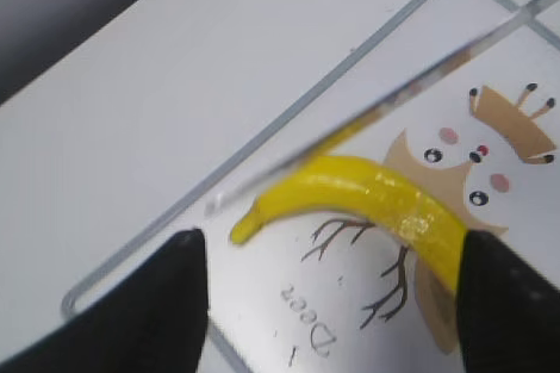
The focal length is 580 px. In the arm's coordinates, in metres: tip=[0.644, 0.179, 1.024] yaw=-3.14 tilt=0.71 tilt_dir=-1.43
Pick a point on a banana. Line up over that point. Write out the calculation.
Banana: at (354, 185)
Spot straight below the gripper: (370, 314)
Gap right in the picture: about -0.007 m
Gap up in the picture: about 0.069 m
Picture right, in the arm's axes = (cos(yaw), sin(yaw)) = (cos(-3.14), sin(-3.14)) = (-1.000, -0.002)
Picture up, in the arm's axes = (-sin(yaw), cos(yaw)) = (0.002, -1.000)
Move = gap right * picture right + gap up * picture up = -0.007 * (-1.000, -0.002) + 0.069 * (0.002, -1.000) = (0.007, -0.069) m
New position = tip + move = (0.644, 0.179) + (0.007, -0.069) = (0.651, 0.110) m
Distance to move = sqrt(0.007^2 + (-0.069)^2) = 0.069 m
Lined up before moving (within 0.02 m)? 0.069 >= 0.02, so no
